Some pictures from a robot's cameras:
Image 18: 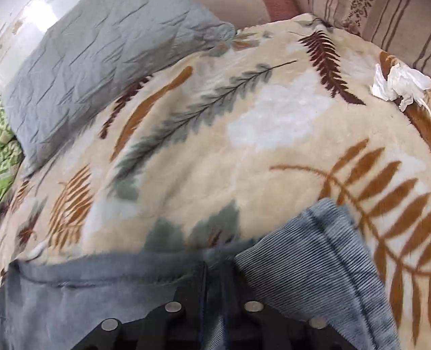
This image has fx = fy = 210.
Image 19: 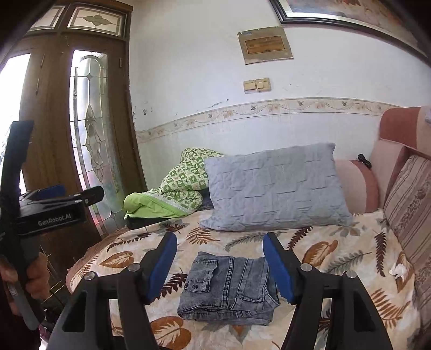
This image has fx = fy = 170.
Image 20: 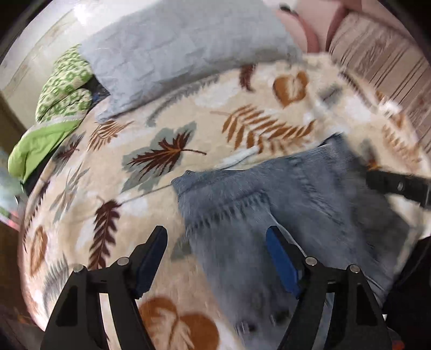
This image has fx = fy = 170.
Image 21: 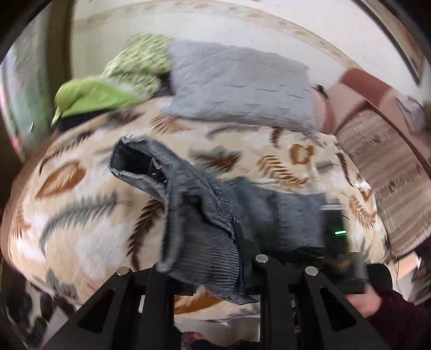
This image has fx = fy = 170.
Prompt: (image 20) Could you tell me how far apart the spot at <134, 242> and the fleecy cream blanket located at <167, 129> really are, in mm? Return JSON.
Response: {"value_mm": 217}

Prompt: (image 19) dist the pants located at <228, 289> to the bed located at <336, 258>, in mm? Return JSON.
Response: {"value_mm": 368}

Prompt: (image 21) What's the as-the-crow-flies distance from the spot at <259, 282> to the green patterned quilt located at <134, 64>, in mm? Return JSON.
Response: {"value_mm": 725}

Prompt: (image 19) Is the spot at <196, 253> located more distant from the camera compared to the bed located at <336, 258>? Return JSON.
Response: {"value": true}

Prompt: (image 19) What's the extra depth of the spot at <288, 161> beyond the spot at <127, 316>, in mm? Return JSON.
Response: {"value_mm": 642}

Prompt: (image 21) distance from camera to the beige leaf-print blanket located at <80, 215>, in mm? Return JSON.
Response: {"value_mm": 244}

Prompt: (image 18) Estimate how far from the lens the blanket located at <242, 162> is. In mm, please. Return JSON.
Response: {"value_mm": 167}

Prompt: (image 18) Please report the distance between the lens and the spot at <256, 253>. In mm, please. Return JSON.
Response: {"value_mm": 111}

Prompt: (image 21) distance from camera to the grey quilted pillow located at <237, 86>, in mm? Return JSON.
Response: {"value_mm": 535}

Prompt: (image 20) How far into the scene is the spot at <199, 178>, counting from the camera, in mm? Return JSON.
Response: {"value_mm": 170}

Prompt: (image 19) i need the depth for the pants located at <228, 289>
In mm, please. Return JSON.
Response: {"value_mm": 354}

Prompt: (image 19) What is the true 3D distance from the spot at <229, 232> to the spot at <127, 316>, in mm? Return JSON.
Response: {"value_mm": 665}

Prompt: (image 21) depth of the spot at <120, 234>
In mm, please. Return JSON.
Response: {"value_mm": 247}

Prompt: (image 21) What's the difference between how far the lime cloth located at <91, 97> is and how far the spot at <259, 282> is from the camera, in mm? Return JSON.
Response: {"value_mm": 331}

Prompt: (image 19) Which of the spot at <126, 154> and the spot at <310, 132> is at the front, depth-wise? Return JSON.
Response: {"value": "spot at <310, 132>"}

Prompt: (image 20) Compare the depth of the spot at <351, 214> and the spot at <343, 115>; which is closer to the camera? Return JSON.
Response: {"value": "spot at <351, 214>"}

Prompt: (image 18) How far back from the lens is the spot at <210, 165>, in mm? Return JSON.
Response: {"value_mm": 180}

